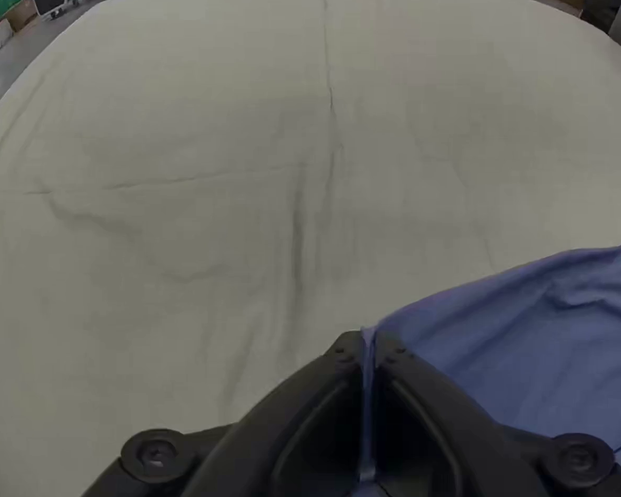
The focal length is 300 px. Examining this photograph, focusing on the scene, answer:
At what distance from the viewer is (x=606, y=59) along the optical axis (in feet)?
1.308

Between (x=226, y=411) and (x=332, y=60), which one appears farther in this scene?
(x=332, y=60)

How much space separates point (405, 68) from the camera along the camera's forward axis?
33.8 cm

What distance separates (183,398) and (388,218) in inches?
8.34

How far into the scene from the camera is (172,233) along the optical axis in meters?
0.247

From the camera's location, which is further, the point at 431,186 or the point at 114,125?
the point at 114,125

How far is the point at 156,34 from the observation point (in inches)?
17.26

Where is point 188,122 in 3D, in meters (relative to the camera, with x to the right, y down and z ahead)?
(-0.145, -0.137, 0.308)

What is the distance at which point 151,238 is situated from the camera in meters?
0.247

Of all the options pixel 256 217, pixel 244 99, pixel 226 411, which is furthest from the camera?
pixel 244 99

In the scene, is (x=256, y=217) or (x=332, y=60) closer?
(x=256, y=217)

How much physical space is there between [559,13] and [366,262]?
114.2 centimetres

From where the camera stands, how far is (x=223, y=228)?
0.246m

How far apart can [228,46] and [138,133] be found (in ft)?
0.667

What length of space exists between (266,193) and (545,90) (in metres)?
0.451

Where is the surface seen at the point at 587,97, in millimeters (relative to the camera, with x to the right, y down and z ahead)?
(475, -254, 316)

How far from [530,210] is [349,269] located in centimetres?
18.9

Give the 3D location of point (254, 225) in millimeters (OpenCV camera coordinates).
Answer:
(-46, -18, 246)

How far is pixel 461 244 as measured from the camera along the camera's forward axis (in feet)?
0.742

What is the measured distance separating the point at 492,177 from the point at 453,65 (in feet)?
0.712

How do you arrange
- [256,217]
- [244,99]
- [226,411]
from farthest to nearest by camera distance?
1. [244,99]
2. [256,217]
3. [226,411]

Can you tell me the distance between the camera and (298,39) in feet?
1.247

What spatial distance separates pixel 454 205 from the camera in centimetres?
24.2
